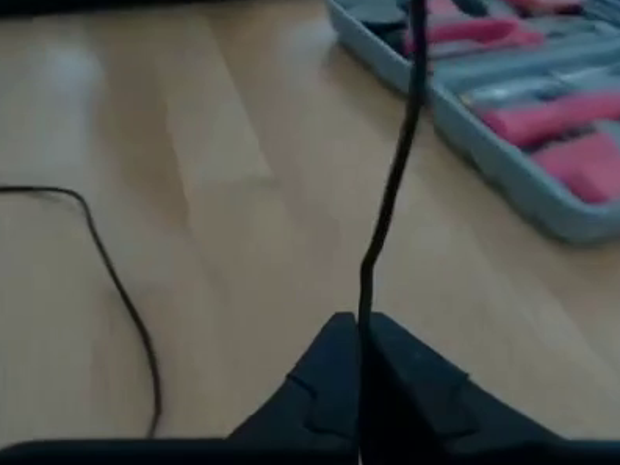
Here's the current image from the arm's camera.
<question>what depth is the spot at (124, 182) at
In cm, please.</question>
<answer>24 cm</answer>
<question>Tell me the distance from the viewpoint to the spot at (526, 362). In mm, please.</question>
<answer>178 mm</answer>
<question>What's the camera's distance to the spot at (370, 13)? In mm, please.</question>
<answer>347 mm</answer>
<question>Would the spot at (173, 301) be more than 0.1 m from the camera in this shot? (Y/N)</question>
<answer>Y</answer>
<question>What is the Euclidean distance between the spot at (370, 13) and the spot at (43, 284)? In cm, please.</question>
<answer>27 cm</answer>
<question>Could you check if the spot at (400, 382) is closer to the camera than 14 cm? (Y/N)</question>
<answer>Y</answer>
